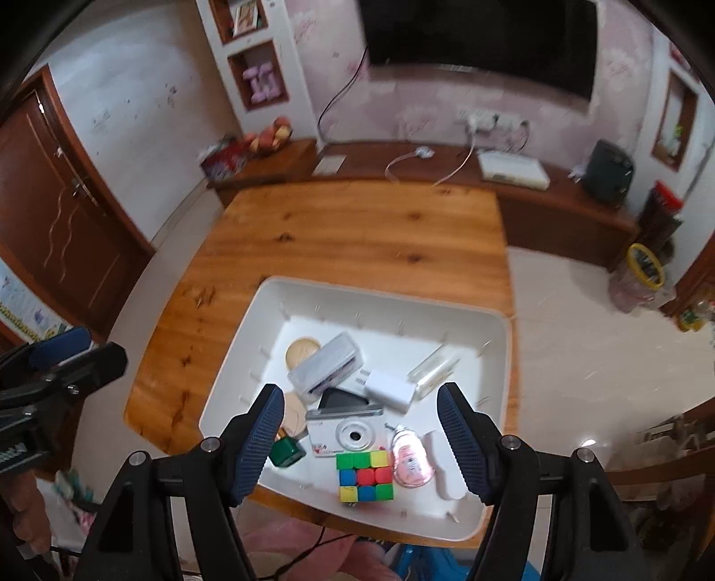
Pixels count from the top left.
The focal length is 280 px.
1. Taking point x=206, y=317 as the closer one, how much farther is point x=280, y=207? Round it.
Point x=280, y=207 sits 5 inches further back.
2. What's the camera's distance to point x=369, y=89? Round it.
Its depth is about 38 inches.
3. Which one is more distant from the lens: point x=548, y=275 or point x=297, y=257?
I'd go with point x=548, y=275.
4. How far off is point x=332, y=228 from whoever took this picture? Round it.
19 inches, roughly.
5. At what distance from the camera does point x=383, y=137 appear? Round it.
Its depth is about 48 inches.
